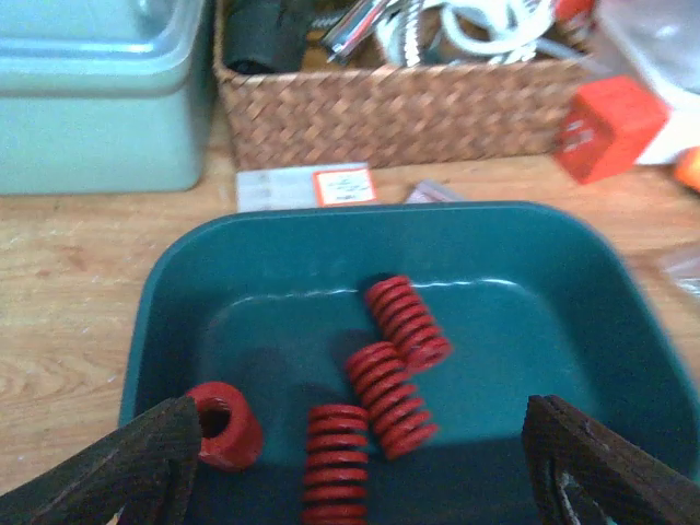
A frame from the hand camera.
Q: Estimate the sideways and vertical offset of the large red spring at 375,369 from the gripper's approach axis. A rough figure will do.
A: The gripper should go 0.01 m right and 0.07 m down.
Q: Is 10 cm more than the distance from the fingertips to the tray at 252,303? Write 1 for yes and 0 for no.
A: 0
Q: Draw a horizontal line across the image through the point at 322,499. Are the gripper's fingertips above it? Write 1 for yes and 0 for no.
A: 1.
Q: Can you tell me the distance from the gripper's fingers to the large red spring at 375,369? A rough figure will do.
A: Distance is 0.12 m.
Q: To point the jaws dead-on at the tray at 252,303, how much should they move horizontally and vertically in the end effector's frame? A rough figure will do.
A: To center the tray at 252,303 on the tool axis, the gripper moves 0.07 m left and 0.06 m down.
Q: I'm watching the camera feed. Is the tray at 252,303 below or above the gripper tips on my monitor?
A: In the image, the tray at 252,303 is above the gripper tips.
